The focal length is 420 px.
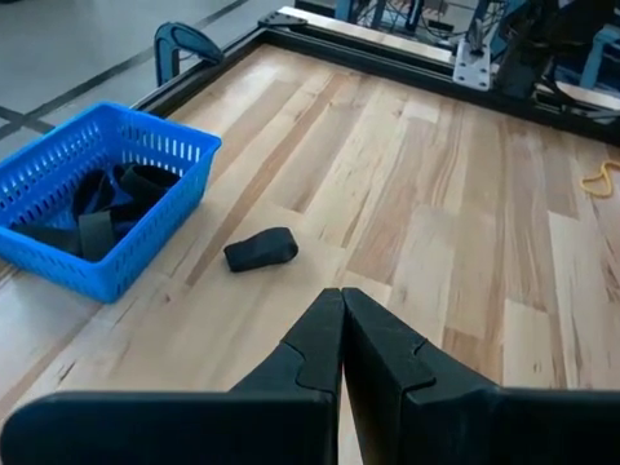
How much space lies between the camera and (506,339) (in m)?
0.31

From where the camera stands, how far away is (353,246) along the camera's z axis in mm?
351

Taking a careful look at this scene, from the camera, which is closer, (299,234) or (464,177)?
(299,234)

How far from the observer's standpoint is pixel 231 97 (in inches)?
19.61

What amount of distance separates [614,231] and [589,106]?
0.824ft

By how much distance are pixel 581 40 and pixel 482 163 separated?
0.20 meters

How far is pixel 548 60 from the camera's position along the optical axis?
53.6 centimetres

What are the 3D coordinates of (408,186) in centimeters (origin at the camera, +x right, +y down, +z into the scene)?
(9.9, -4.6, 42.2)

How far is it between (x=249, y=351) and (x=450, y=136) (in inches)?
14.69

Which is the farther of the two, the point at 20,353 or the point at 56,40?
the point at 56,40

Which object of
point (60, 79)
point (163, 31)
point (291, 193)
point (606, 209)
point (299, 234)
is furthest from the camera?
point (60, 79)

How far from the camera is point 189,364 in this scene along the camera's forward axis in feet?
0.84

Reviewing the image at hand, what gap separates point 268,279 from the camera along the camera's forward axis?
31.2 centimetres

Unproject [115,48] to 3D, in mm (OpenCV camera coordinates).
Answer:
(-1173, -1109, 2501)

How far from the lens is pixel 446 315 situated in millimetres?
312

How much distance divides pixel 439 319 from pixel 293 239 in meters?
0.12

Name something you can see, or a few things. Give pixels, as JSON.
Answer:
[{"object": "yellow band", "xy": [607, 168]}]

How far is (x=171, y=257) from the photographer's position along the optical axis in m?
0.31
